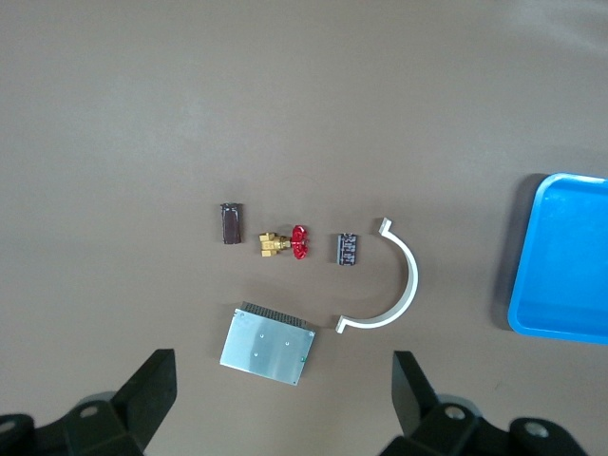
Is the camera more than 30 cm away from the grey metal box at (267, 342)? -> Yep
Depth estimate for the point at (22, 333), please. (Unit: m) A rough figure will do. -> That's 0.61 m.
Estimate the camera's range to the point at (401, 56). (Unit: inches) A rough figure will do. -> 22 in from the camera.
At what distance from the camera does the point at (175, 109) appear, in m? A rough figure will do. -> Depth: 0.56 m.
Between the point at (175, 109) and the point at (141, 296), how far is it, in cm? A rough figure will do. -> About 31 cm.
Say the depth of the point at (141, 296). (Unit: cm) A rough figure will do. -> I'd estimate 60 cm.
